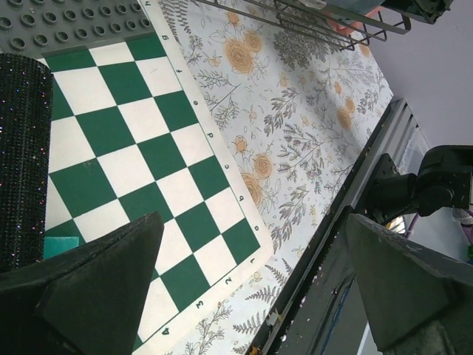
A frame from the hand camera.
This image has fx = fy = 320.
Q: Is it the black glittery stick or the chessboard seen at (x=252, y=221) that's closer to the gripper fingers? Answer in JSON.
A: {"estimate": "black glittery stick"}
